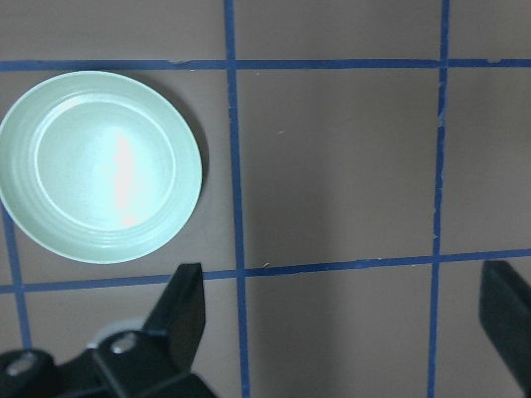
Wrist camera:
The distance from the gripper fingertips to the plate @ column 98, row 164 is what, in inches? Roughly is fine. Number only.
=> 16
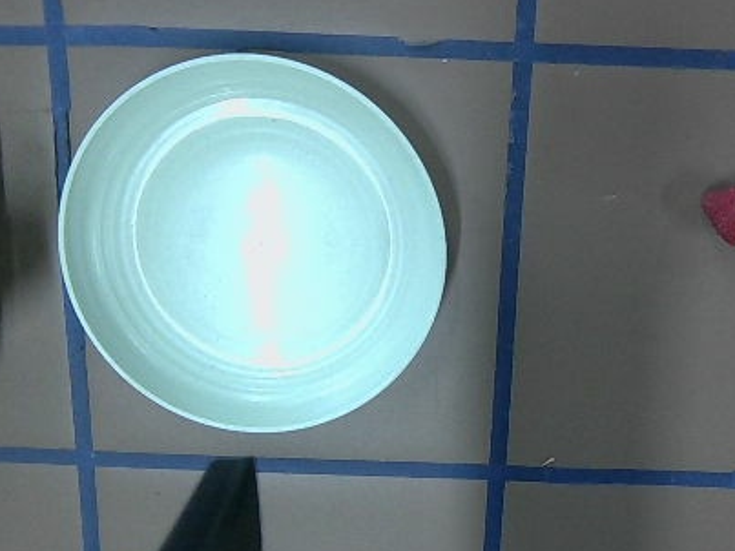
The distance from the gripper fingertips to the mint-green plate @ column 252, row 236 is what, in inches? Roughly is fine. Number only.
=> 13
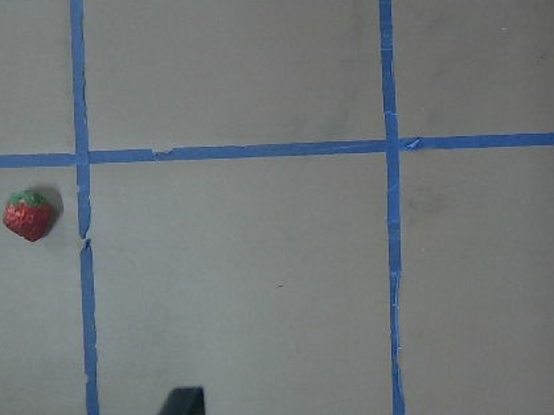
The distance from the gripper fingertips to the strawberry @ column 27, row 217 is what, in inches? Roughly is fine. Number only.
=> 15
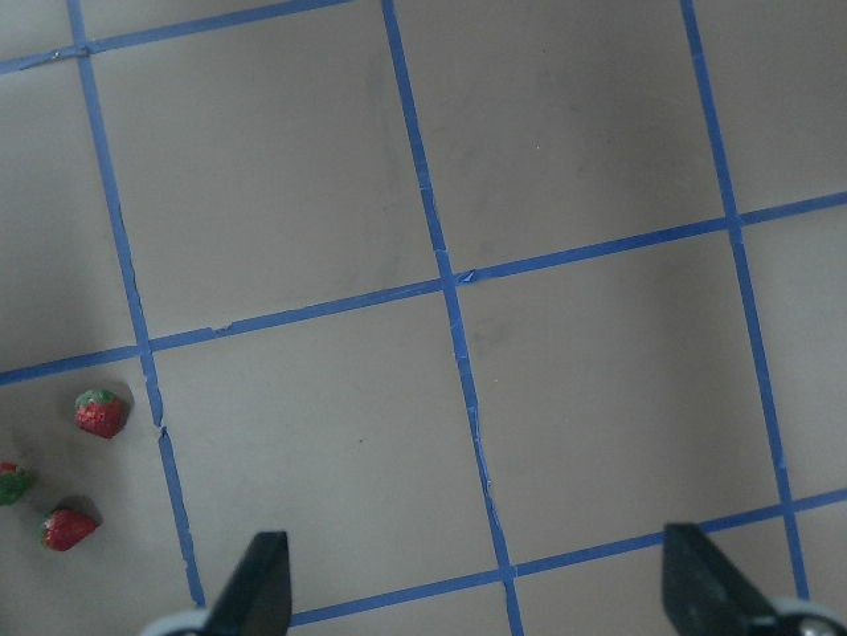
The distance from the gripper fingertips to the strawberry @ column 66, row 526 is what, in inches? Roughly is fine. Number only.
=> 17
